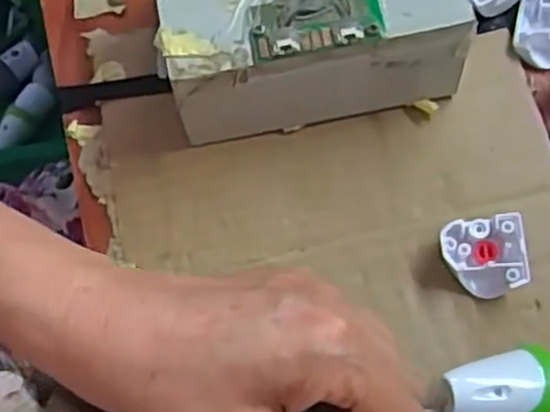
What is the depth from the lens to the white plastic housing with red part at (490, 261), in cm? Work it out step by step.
Opposite edges: (440, 254), (527, 254)
Real size across the view ≈ 3.6 cm
Size in the image = 527 - 440 = 87 px
Focal length ≈ 760 px
Distance = focal length · real size / size in the image = 760 · 3.6 / 87 = 31.4 cm
